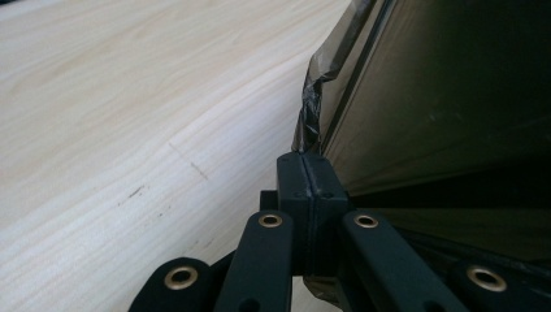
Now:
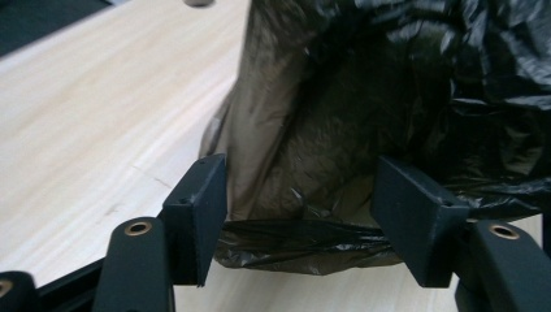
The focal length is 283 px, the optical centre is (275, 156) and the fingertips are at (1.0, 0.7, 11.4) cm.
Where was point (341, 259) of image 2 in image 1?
out of view
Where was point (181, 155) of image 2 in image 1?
[225, 141]
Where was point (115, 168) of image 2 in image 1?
[148, 141]
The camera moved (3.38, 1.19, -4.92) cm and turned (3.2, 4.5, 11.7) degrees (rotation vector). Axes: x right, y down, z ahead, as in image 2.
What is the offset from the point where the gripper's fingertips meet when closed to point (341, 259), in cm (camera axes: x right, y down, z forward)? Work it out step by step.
Same point in image 1: out of view, so can't triangulate
Depth ~ 15.0 cm
Right of the camera = (x - centre x) * depth / focal length = (341 - 275) * 15.0 / 283 = 3.5 cm
Down from the camera = (y - centre y) * depth / focal length = (259 - 156) * 15.0 / 283 = 5.5 cm
Offset = (right, down, depth) - fingertips = (3.5, 5.5, 15.0) - (1.0, 0.7, 11.4) = (2.5, 4.8, 3.6) cm
Between the fingers? no
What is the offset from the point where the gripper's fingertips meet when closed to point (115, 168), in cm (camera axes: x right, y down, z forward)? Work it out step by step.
Same point in image 1: (148, 141)
Lens distortion: small
With the camera's turn undone = (148, 141) rotated by (-3.2, -4.5, -11.7) degrees = (121, 186)
Parallax in y = 186 - 168 = 18 px
Pixels from centre = 186 - 156 = 30 px
Depth = (focal length * move down - pixels from centre * move ahead) / parallax = (283 * 1.19 - 30 * (-4.92)) / 18 = (336.77 - (-147.6)) / 18 = 484.37 / 18 = 26.9 cm
Right of the camera ~ -15.4 cm
Down from the camera ~ 1.2 cm
Offset = (right, down, depth) - fingertips = (-15.4, 1.2, 26.9) - (1.0, 0.7, 11.4) = (-16.4, 0.5, 15.5) cm
Between the fingers? no
